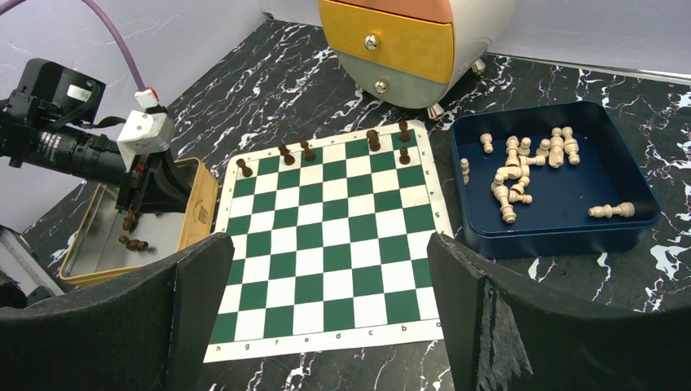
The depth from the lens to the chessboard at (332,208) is 50 centimetres.
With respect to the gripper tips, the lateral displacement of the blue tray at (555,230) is 22 centimetres right.
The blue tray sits 35 centimetres from the camera.
